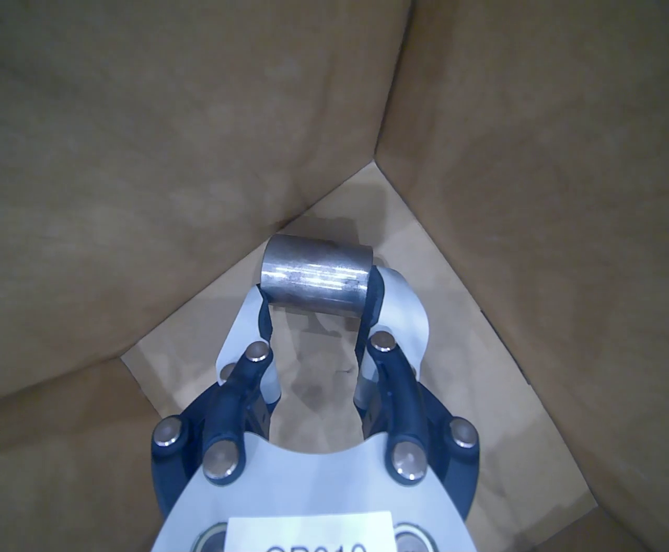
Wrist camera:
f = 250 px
What is the depth value of the short metal cylinder @ [316, 279] in centimetres? Estimated at 12.4 cm.
When you look at this picture and think about how far things are from the camera, which would you say is nearer, point [515, 65] or point [266, 216]? It looks like point [515, 65] is nearer.
Compute the depth of point [56, 304] in camera coordinates. [centimetres] Approximately 7.9 cm.
am i right that point [144, 269] is further from camera than point [583, 72]
(yes/no) Yes
Estimate the distance from the camera to point [550, 540]. [centimetres] Depth: 15.9 cm.
How far does point [556, 521] lie from the point of view of this shot in centimetres? Its depth is about 15.9 cm.
Could you work out the distance between point [550, 540] and the short metal cylinder @ [316, 279] in centimetres? ~24.9 cm
How much distance lies between point [583, 72] and point [144, 269], point to point in centimetres? About 13.7 cm apart.
